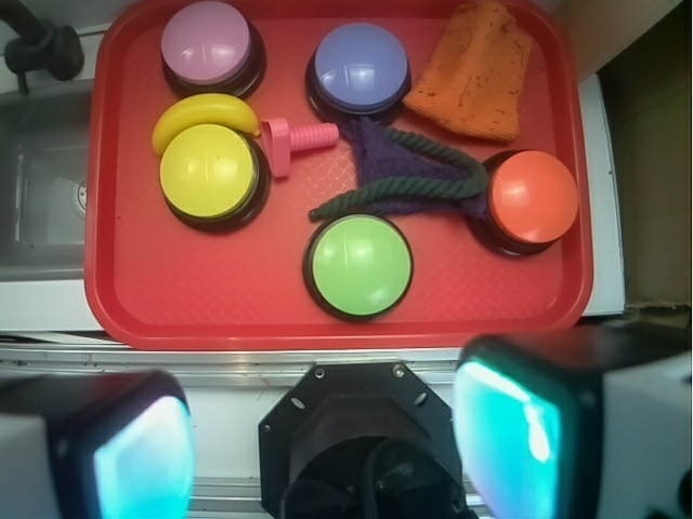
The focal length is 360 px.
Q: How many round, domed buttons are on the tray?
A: There are five round buttons on the tray.
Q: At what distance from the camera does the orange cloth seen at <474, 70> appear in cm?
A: 26.3
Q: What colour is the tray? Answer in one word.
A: Red
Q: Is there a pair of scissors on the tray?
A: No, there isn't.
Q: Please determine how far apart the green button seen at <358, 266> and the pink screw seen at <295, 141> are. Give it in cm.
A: 11.1
